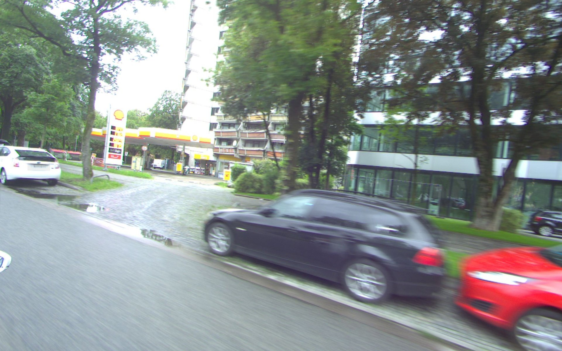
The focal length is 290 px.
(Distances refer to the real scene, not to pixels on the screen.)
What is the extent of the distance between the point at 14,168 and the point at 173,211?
698 cm

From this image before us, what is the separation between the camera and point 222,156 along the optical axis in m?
52.3

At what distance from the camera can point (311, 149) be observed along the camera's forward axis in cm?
1496

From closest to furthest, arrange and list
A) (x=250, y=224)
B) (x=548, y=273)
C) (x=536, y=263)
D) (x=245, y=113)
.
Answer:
(x=548, y=273) < (x=536, y=263) < (x=250, y=224) < (x=245, y=113)

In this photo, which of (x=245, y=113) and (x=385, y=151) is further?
(x=385, y=151)

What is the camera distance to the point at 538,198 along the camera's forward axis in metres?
21.2

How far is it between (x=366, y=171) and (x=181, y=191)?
815 inches

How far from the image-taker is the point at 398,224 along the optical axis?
4.04m

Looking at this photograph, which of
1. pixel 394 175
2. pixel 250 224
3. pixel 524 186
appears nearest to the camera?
pixel 250 224

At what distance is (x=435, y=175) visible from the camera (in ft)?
72.4

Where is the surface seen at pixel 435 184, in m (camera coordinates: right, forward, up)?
(11.72, 22.05, -0.10)

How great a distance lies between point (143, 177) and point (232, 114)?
11.0 metres

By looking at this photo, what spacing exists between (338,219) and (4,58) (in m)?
21.3

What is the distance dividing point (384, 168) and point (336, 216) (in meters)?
20.5

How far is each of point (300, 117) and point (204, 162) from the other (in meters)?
47.9

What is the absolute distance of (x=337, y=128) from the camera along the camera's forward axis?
1521 centimetres

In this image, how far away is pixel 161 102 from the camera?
216 ft

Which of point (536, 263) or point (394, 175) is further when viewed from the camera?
point (394, 175)

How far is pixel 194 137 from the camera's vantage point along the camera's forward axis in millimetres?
34235

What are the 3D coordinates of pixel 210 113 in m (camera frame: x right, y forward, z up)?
(-13.25, 53.65, 12.51)

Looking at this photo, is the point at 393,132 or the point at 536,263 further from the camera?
the point at 393,132

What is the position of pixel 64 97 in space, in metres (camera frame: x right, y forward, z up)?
(-12.80, 17.02, 4.87)

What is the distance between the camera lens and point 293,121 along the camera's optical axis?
8163mm
